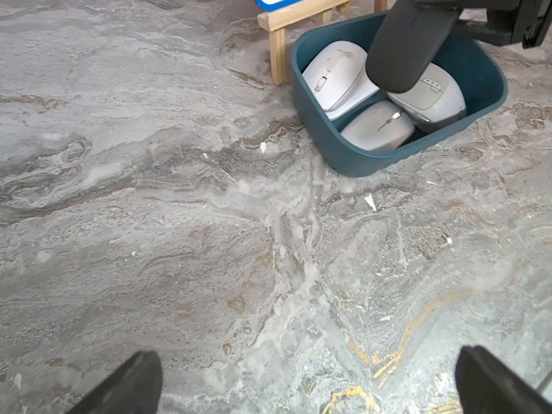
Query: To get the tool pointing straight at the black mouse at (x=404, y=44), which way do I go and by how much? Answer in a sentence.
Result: Shift 8.5cm to the right and 6.2cm up.
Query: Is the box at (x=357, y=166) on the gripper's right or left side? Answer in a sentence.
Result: It's right for the box at (x=357, y=166).
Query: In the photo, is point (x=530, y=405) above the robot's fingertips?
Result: No.
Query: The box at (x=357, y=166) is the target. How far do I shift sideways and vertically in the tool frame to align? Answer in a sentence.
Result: Move 4.9cm to the right and 4.4cm down.
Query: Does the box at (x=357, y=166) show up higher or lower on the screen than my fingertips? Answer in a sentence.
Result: The box at (x=357, y=166) is higher in the camera image.
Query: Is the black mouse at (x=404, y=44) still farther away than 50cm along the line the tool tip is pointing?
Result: no
